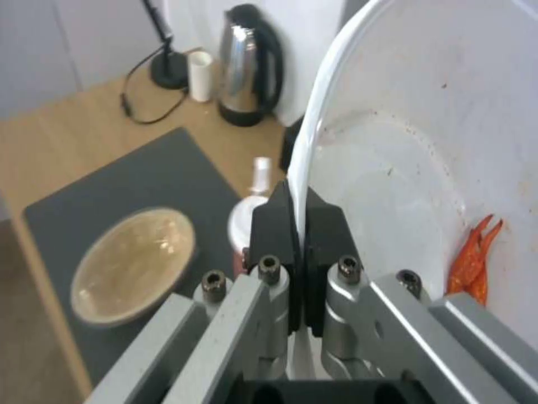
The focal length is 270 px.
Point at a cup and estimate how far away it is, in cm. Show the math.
Position in the image: (200, 60)
Endpoints: (188, 76), (212, 76)
Apparent size = 212 - 188 = 24 px
True size ≈ 7.3 cm
Depth = focal length * true size / apparent size = 270 * 7.3 / 24 = 82.1 cm
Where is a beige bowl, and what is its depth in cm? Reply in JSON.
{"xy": [137, 261], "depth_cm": 53.3}
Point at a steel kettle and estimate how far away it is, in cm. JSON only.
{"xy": [249, 41], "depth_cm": 70.6}
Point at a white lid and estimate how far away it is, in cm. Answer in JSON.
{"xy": [240, 220], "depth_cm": 41.8}
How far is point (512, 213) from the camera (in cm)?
19.3
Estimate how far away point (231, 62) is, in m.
0.738
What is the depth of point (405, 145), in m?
0.201
